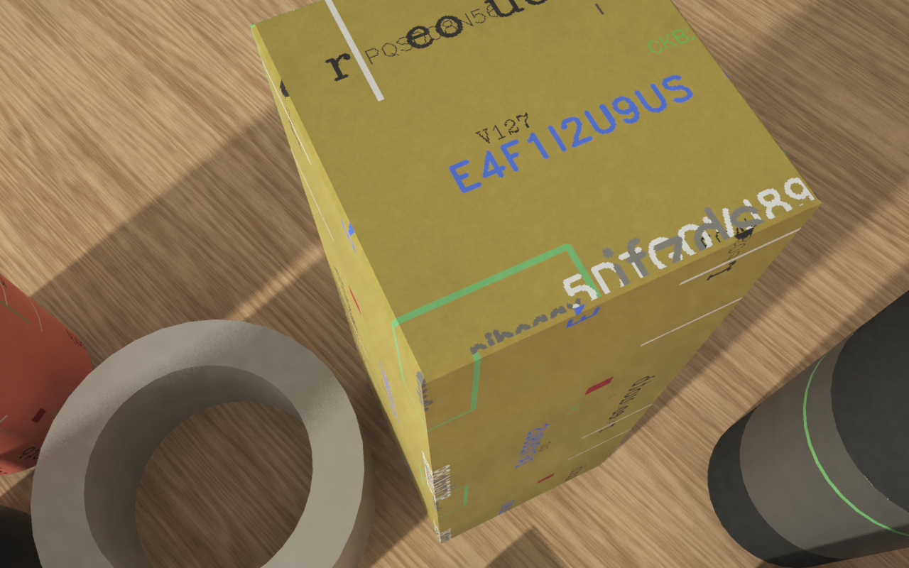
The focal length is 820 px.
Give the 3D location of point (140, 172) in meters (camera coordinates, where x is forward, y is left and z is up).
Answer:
(0.377, 0.144, 0.051)

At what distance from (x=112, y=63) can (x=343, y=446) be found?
0.793 ft

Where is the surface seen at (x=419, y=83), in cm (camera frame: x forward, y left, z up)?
(13.8, 0.6, 3.4)

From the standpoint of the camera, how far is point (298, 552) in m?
0.27

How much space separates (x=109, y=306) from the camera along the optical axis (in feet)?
1.15

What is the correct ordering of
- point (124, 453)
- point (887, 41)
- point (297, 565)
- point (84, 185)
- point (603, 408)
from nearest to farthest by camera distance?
point (603, 408)
point (297, 565)
point (124, 453)
point (84, 185)
point (887, 41)

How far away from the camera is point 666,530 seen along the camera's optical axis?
12.38 inches

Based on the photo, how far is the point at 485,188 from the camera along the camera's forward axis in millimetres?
130

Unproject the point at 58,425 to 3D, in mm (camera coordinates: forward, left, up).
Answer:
(281, 136, -49)

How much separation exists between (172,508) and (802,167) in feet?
1.02

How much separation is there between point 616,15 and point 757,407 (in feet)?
0.62

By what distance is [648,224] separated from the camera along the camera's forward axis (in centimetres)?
12.7

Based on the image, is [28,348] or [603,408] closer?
[603,408]

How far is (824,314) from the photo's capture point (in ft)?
1.15

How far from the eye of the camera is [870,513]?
21.9 cm

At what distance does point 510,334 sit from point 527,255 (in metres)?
0.01

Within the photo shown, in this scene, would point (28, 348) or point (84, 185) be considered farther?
point (84, 185)

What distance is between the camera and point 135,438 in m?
0.31

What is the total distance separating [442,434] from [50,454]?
187 millimetres

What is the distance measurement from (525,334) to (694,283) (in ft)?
0.12

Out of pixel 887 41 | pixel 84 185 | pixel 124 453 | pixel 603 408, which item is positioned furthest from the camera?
pixel 887 41

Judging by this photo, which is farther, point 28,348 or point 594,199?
point 28,348

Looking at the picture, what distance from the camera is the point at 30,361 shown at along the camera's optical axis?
0.28m
